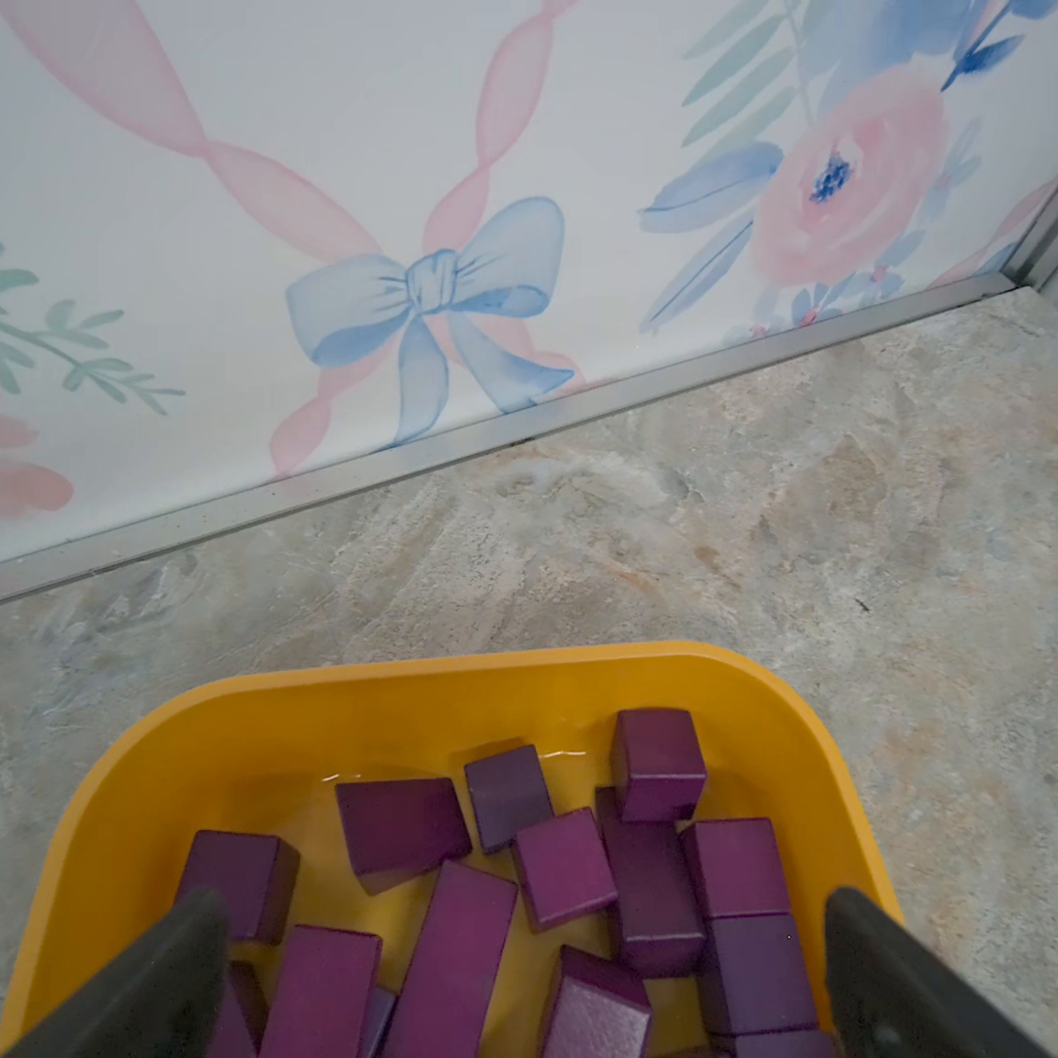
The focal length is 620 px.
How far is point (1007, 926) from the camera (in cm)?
24.3
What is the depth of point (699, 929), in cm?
21.1
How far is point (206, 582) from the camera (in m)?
0.295
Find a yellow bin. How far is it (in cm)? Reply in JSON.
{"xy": [237, 756], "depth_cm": 22.1}
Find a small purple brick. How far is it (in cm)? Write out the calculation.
Pixel: (562, 859)
Endpoints: (519, 883), (606, 855)
Span in the image = √((606 − 519)² + (883 − 855)²) = 91 px
Actual span ≈ 3.1 cm
Distance = focal length × actual span ÷ span in the image = 620 × 3.1 ÷ 91 = 21.1 cm
